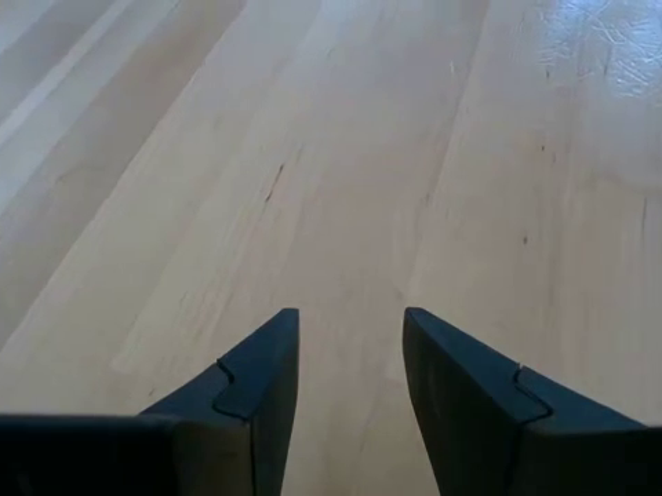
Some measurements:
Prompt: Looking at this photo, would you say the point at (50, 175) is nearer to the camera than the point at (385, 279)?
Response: no

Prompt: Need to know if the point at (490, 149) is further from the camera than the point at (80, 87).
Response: no

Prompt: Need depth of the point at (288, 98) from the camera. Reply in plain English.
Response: The depth is 22 centimetres.

